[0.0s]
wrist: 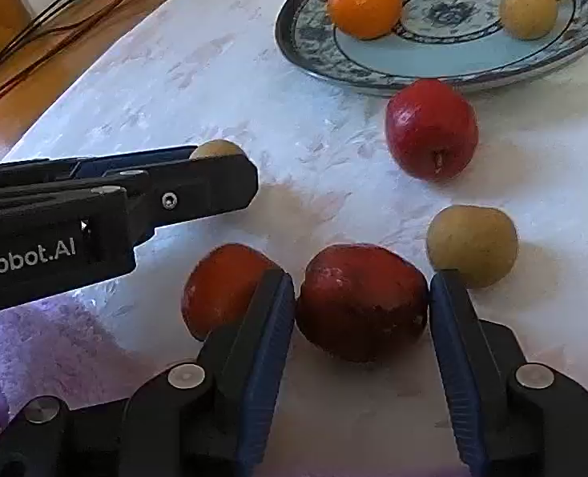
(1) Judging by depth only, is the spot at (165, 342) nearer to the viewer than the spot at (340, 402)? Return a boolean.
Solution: false
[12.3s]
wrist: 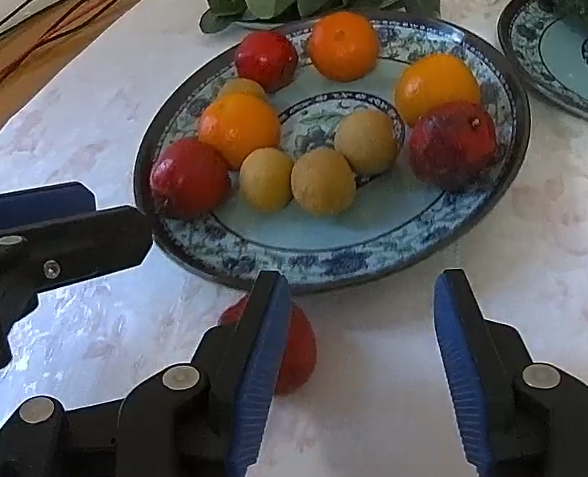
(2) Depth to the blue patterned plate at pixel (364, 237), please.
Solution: I'd say 17.9 centimetres.
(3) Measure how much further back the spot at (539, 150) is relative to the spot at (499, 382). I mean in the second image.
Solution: It's 10.7 centimetres farther away.
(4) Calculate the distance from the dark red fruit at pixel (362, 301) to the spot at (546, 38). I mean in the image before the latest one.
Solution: Estimated: 14.9 centimetres.
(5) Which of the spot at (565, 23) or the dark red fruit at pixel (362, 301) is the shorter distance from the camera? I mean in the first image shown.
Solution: I'd say the dark red fruit at pixel (362, 301).
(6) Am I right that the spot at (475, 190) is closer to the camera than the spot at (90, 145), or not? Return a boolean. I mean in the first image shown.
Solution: true
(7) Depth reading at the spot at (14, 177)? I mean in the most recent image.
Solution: Estimated at 28.0 centimetres.
